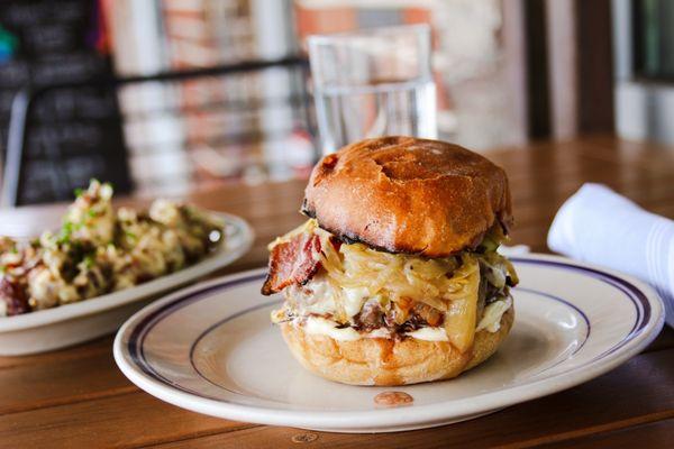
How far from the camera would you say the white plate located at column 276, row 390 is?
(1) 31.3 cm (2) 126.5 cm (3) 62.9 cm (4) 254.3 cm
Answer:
3
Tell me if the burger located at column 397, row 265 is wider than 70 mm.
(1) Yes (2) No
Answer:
1
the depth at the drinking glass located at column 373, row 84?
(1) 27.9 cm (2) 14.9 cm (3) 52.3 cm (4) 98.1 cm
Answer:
4
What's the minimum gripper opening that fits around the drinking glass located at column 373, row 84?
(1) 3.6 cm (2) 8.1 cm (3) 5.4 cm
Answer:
2
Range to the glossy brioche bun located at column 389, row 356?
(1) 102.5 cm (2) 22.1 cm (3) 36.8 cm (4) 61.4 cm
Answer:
4
